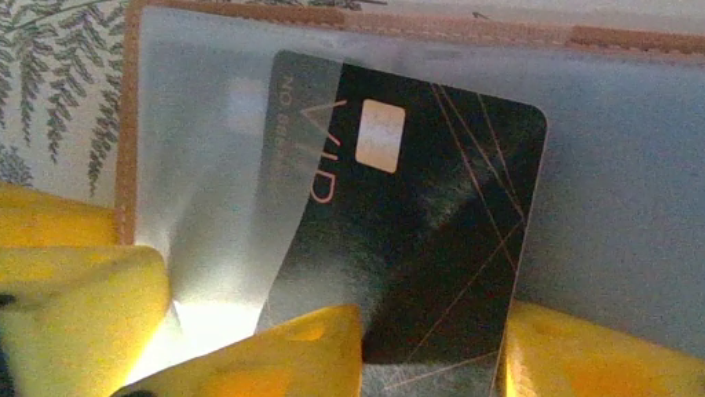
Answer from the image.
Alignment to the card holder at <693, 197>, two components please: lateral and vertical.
Needs 0.040 m right and 0.028 m up to point at the card holder at <693, 197>.
